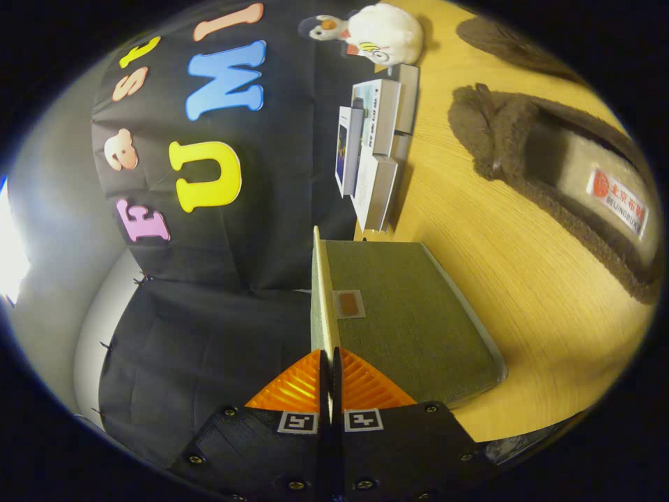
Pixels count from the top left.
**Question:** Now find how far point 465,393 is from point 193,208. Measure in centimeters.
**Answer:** approx. 107.5cm

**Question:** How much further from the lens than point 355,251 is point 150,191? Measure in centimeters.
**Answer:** approx. 45.0cm

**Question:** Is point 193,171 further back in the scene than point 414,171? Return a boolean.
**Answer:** true

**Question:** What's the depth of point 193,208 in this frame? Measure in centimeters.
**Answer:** approx. 84.4cm

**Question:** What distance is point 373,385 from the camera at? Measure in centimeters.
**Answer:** approx. 9.0cm

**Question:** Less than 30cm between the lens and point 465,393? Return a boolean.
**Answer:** true

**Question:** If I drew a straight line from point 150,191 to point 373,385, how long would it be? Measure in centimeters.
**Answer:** approx. 114.6cm

